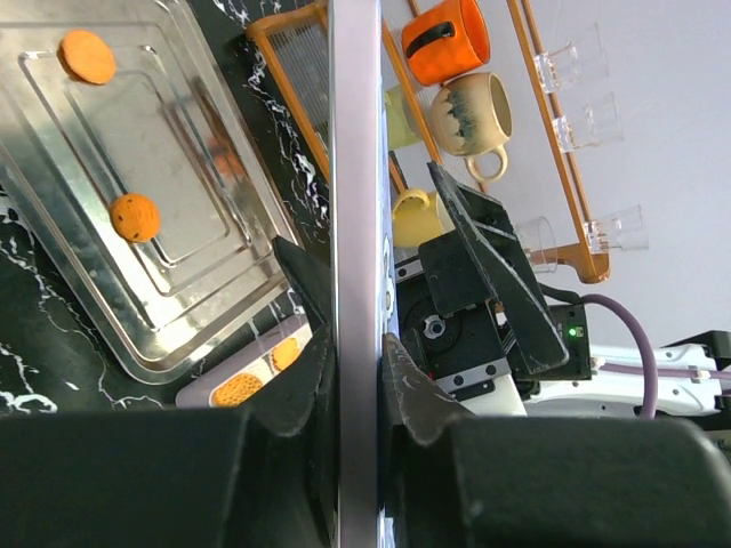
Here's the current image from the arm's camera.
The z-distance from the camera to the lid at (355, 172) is 0.11m.
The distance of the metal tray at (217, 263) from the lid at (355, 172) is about 0.38m.
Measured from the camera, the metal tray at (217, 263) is 0.46m away.
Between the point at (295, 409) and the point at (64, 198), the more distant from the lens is the point at (64, 198).
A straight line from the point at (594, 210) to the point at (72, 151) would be 0.77m long.
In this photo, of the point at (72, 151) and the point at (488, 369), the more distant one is the point at (72, 151).
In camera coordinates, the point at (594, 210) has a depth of 0.79m.
